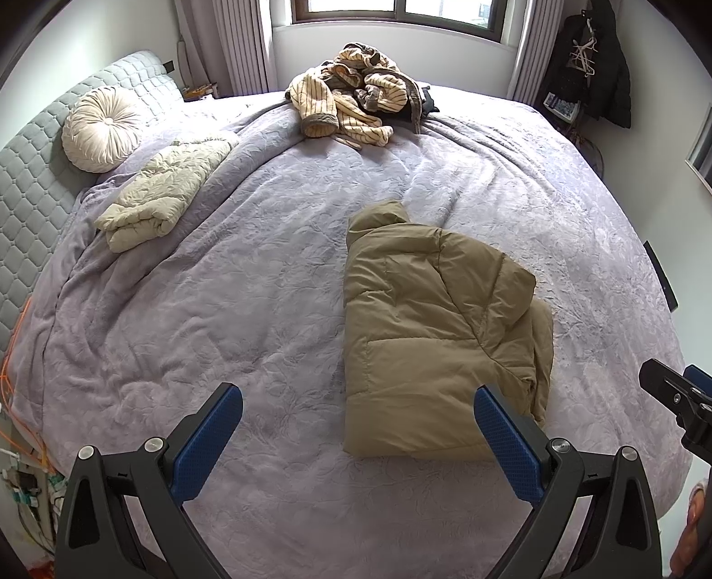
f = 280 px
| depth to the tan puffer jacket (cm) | 31.2 |
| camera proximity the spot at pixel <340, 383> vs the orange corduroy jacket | not in this picture |
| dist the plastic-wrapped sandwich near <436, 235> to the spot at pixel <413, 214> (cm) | not in frame |
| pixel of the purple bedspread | <263, 277> |
